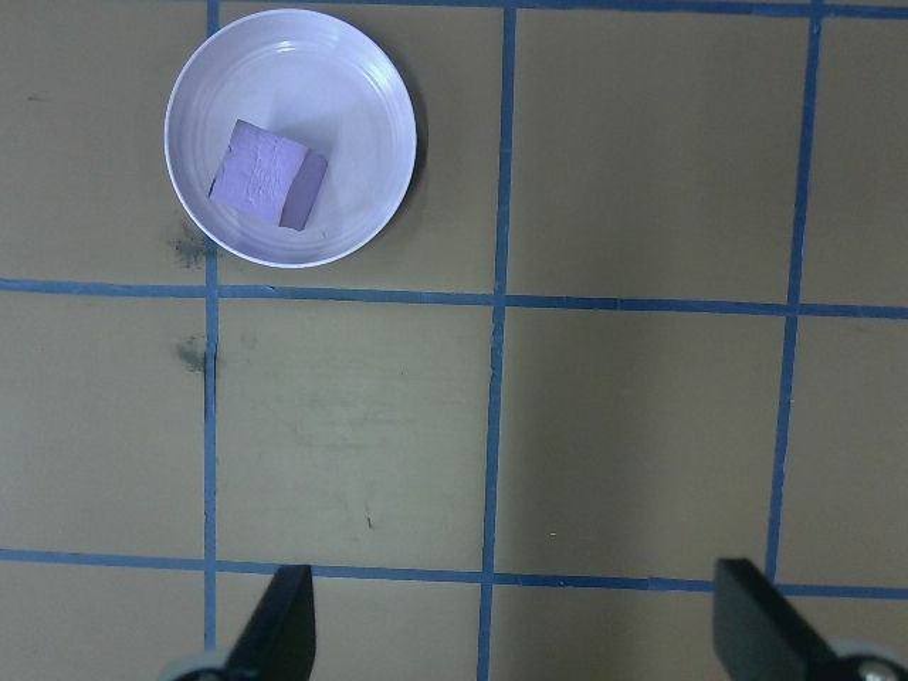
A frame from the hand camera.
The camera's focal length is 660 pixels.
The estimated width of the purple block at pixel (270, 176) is 3 in.
